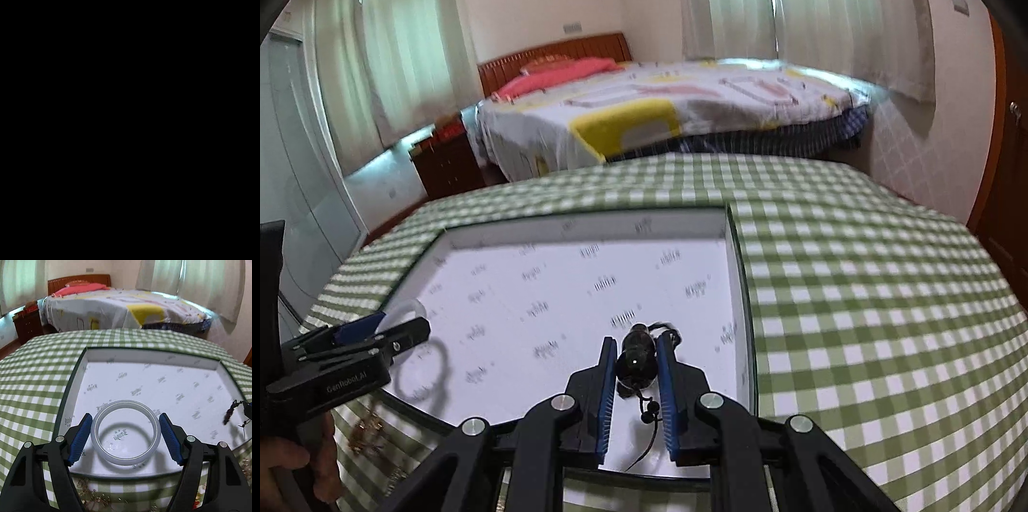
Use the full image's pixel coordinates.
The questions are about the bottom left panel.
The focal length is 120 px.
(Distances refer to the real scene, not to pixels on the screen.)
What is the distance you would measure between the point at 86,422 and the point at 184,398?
0.540ft

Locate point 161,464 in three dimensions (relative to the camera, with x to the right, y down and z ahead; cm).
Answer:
(4.4, 9.6, 11.8)

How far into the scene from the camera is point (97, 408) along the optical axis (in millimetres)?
167

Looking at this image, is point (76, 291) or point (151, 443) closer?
point (151, 443)

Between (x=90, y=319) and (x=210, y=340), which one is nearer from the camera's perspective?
(x=90, y=319)

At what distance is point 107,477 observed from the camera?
0.08m

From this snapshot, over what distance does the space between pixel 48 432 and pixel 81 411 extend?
60 mm

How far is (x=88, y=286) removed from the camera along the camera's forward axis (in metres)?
1.37

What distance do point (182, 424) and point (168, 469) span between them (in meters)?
0.07

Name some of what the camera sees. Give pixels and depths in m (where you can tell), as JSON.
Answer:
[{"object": "tray", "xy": [164, 384], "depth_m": 0.208}, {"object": "pale bangle", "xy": [125, 432]}]

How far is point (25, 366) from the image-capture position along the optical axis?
22.2 cm

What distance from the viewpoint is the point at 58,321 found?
967mm

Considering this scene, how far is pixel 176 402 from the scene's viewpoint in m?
0.18

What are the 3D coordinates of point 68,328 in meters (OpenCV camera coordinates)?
(-0.472, -0.468, 0.823)

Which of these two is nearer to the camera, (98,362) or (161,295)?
(98,362)

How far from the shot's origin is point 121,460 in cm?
9.2

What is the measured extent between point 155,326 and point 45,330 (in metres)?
1.96

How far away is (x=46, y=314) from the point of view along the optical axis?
4.110ft
